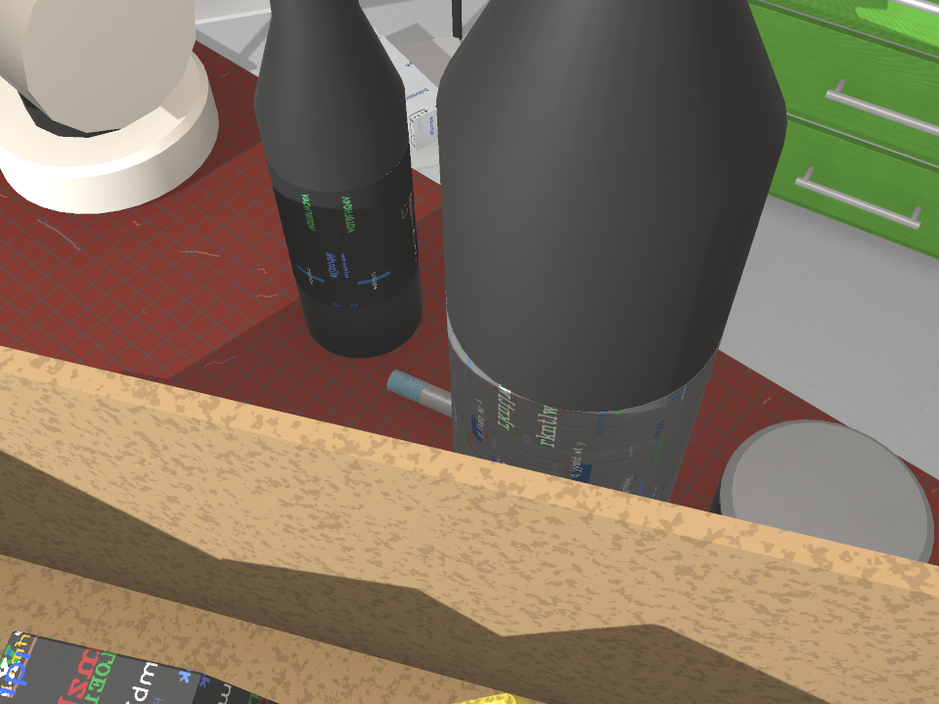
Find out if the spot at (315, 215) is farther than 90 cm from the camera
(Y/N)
N
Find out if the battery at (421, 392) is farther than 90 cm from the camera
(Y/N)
N
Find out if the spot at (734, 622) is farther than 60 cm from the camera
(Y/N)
N
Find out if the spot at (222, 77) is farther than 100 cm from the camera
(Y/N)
N
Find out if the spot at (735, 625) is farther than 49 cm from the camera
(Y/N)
N
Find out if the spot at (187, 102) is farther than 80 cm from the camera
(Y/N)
N
